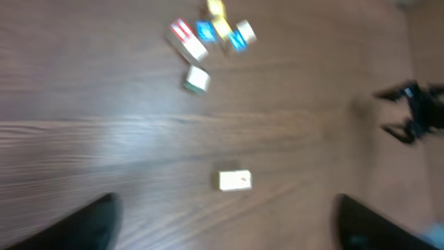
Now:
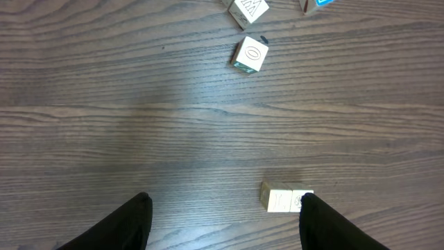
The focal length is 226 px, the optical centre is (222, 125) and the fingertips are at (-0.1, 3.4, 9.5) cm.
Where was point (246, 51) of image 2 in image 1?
[194, 76]
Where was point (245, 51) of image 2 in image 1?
[193, 76]
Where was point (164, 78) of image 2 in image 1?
[134, 96]
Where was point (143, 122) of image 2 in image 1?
[118, 130]
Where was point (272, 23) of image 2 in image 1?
[207, 60]
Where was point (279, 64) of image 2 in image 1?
[215, 86]
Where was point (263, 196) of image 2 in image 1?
[214, 181]
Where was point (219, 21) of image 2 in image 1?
[172, 57]
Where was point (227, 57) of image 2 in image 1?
[179, 82]
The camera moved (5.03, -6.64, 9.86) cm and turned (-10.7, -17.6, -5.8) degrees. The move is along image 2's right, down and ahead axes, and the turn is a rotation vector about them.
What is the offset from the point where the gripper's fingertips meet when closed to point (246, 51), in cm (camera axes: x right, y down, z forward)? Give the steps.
Match in image 1: (194, 76)
Lens distortion: small
Without the rotation = (194, 76) rotated by (10.7, 17.6, 5.8) degrees = (272, 29)
Disparity in x = 272 - 246 = 26 px
Pixels from centre = 272 - 222 = 50 px
Depth = (focal length × move right - pixels from centre × move ahead) / disparity = (226 × 5.03 - 50 × 9.86) / 26 = (1136.78 - 493) / 26 = 643.78 / 26 = 24.8 cm
Right of the camera = (x - centre x) × depth / focal length = (246 - 222) × 24.8 / 226 = 2.6 cm
Down from the camera = (y - centre y) × depth / focal length = (51 - 125) × 24.8 / 226 = -8.1 cm
Offset = (right, down, depth) - fingertips = (2.6, -8.1, 24.8) - (-0.1, 3.4, 9.5) = (2.7, -11.5, 15.3) cm
Between the fingers? no
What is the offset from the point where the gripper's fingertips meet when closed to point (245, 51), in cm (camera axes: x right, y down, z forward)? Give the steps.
Match in image 1: (193, 76)
Lens distortion: small
Without the rotation = (193, 76) rotated by (10.7, 17.6, 5.8) degrees = (271, 29)
Disparity in x = 271 - 245 = 26 px
Pixels from centre = 271 - 222 = 49 px
Depth = (focal length × move right - pixels from centre × move ahead) / disparity = (226 × 5.03 - 49 × 9.86) / 26 = (1136.78 - 483.14) / 26 = 653.64 / 26 = 25.1 cm
Right of the camera = (x - centre x) × depth / focal length = (245 - 222) × 25.1 / 226 = 2.6 cm
Down from the camera = (y - centre y) × depth / focal length = (51 - 125) × 25.1 / 226 = -8.2 cm
Offset = (right, down, depth) - fingertips = (2.6, -8.2, 25.1) - (-0.1, 3.4, 9.5) = (2.7, -11.6, 15.6) cm
Between the fingers? no
